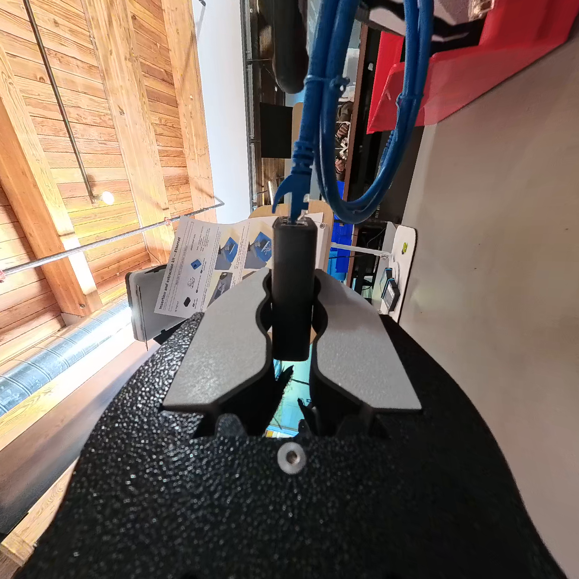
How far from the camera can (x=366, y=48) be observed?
1.352 metres

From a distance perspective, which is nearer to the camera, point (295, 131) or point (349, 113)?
point (295, 131)

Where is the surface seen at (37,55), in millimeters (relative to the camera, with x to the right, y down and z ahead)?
(-2061, -1913, 1989)

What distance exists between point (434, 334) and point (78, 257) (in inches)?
109.43

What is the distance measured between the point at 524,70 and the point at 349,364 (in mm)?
279

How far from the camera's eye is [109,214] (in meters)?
2.769

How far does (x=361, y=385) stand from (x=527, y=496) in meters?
0.163

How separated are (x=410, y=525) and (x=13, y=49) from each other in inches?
132.02

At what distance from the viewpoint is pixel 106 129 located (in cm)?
262.2

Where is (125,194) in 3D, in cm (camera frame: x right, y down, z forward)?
(-198.0, -114.9, 293.5)

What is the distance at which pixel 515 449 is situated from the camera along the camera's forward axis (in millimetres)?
151

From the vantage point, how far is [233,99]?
349.0 centimetres

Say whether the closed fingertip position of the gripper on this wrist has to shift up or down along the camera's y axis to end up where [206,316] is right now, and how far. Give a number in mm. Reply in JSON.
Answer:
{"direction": "down", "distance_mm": 19}

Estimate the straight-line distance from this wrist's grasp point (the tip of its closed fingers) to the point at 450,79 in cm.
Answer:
21.9

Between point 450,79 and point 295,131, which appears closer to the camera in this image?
point 450,79

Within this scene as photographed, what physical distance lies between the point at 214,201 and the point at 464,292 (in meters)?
4.456

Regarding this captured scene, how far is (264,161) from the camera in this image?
3.979 m

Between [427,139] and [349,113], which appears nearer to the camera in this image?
[427,139]

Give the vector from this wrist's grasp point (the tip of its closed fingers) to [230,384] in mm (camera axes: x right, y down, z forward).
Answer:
(-17, 36, -76)

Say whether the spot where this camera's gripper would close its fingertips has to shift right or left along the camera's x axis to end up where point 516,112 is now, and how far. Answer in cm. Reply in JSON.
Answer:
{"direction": "right", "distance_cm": 18.0}

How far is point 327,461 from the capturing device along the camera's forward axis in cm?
4.9

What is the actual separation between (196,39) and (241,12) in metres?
0.675

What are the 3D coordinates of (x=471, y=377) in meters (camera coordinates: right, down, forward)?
(0.154, 0.074, 0.205)

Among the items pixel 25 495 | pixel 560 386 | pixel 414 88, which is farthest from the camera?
pixel 25 495

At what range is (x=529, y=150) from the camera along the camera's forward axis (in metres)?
0.172

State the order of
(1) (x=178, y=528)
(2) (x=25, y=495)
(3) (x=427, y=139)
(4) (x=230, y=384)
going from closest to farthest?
(1) (x=178, y=528)
(4) (x=230, y=384)
(3) (x=427, y=139)
(2) (x=25, y=495)

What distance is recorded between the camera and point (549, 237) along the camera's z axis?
0.481 ft
